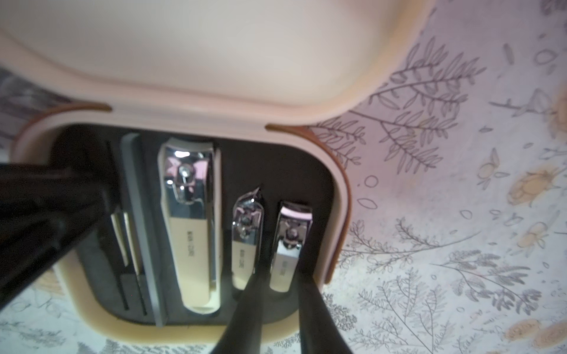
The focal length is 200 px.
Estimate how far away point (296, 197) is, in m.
0.085
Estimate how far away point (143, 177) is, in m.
0.072
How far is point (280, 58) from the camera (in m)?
0.066
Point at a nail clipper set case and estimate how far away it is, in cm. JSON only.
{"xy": [184, 164], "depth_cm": 6.4}
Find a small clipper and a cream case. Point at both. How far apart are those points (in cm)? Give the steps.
Small clipper: at (296, 215), depth ≈ 8.2 cm
Cream case: at (225, 70), depth ≈ 6.5 cm
Difference in the image plane ≈ 5.4 cm
Depth difference = 8.2 - 6.5 = 1.7 cm
Distance = √(difference in the image plane² + depth difference²) = √(5.4² + 1.7²) = 5.7 cm
